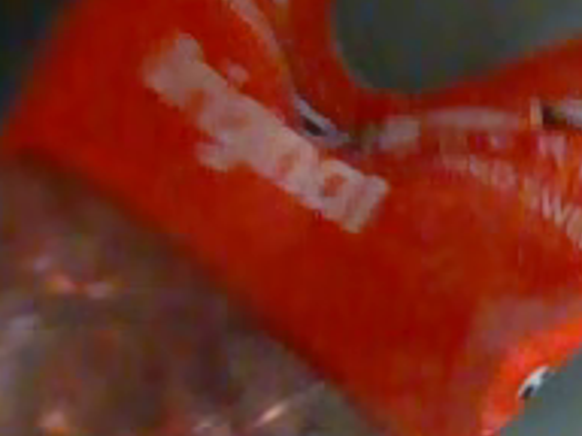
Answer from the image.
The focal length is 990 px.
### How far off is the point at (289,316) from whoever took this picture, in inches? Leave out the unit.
4.1

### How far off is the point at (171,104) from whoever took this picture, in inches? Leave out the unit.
4.2

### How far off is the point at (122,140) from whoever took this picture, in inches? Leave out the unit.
4.3

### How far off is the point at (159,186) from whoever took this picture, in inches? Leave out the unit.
4.2

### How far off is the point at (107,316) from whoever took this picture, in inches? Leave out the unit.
4.3

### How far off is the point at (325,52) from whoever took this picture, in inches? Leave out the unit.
5.9

